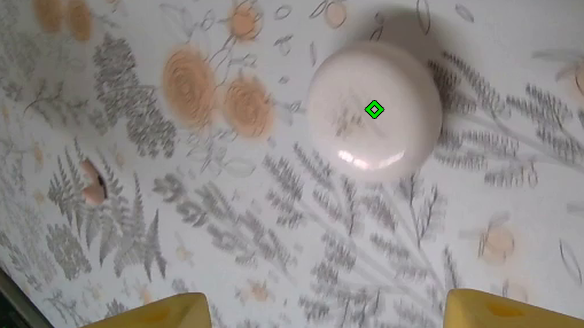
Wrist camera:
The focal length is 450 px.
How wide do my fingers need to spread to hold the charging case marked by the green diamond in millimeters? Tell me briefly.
48 mm or so.
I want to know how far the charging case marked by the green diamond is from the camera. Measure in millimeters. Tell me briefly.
Close to 144 mm.
